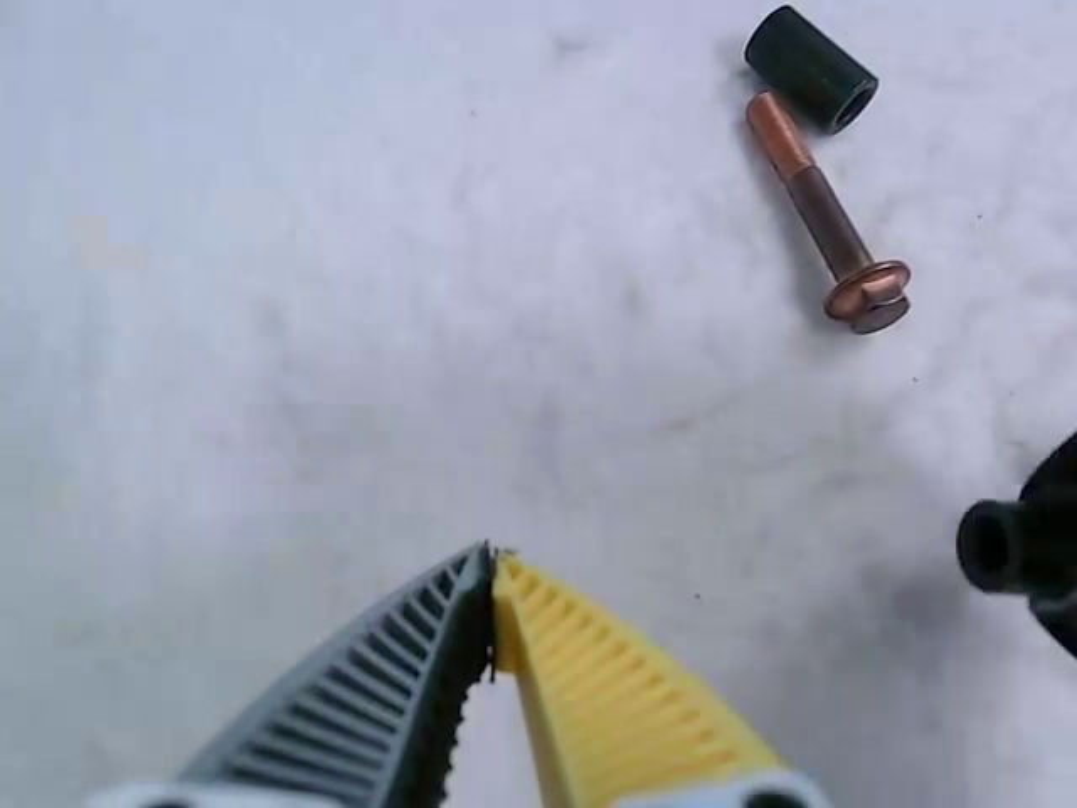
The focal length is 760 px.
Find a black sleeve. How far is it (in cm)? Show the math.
Pixel: (808, 69)
Opposite edges: (758, 28), (858, 112)
Size in pixels = √((858 - 758)² + (112 - 28)²) = 131 px
Real size ≈ 3.6 cm
Distance from the camera = focal length · real size / size in pixels = 760 · 3.6 / 131 = 20.9 cm
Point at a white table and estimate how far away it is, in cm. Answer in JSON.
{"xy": [305, 303], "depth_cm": 19.0}
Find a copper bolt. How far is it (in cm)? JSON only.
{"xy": [828, 209], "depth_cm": 19.1}
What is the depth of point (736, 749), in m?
0.087
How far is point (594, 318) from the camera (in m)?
0.188
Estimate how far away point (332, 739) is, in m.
0.084
